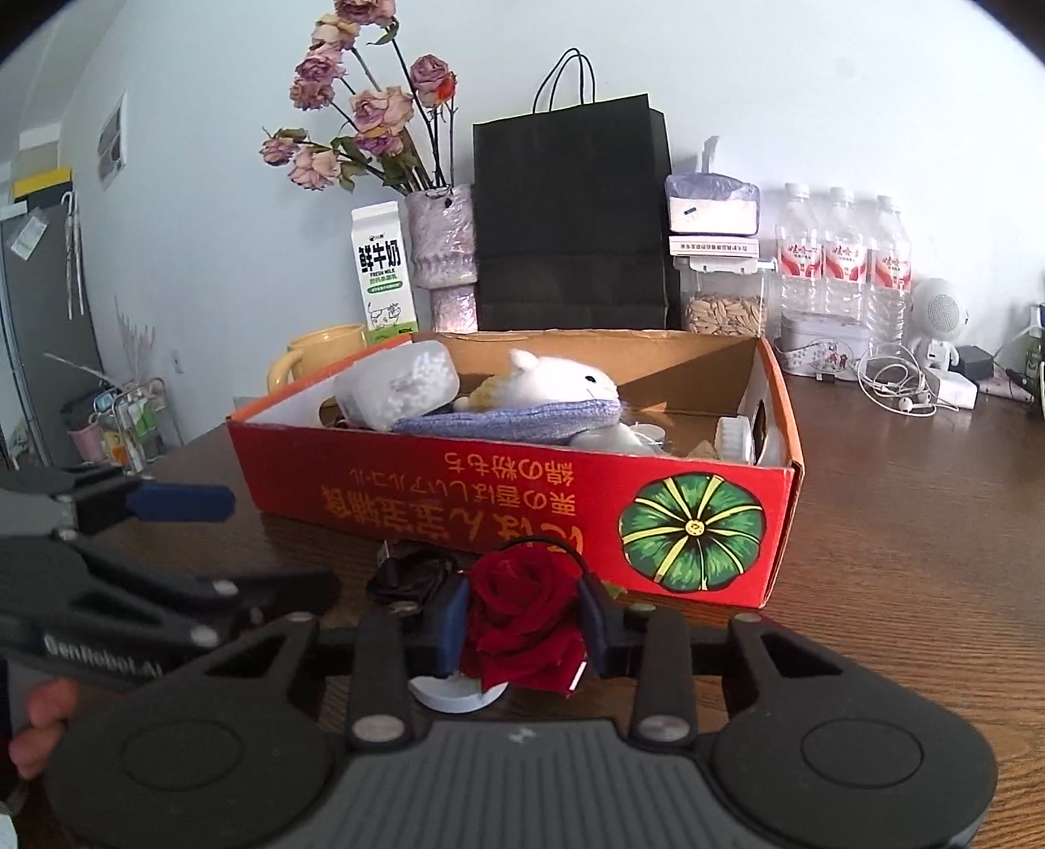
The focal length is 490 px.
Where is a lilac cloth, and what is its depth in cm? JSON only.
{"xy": [553, 422], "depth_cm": 20.7}
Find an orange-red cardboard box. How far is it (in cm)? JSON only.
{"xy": [676, 526], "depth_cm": 18.5}
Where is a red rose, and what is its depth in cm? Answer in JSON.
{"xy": [524, 635], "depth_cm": 12.7}
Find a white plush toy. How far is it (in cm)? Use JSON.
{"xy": [535, 381], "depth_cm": 24.8}
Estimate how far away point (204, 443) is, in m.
0.469
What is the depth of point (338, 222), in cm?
81.5
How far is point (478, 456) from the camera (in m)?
0.205
